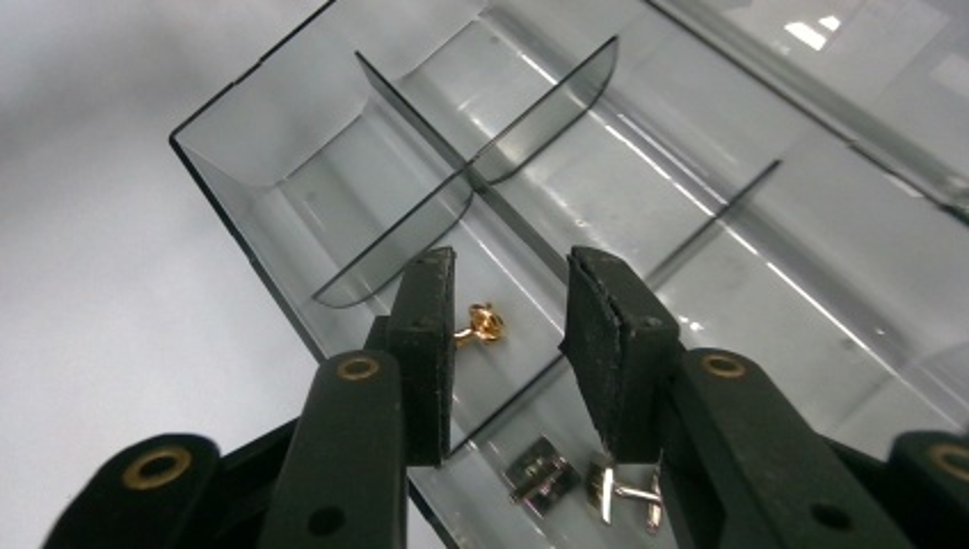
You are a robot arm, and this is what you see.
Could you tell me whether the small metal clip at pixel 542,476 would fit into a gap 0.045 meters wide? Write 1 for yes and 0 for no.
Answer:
1
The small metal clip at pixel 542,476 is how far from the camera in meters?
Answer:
Somewhere near 0.140 meters.
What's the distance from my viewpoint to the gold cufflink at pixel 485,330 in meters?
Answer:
Somewhere near 0.151 meters.
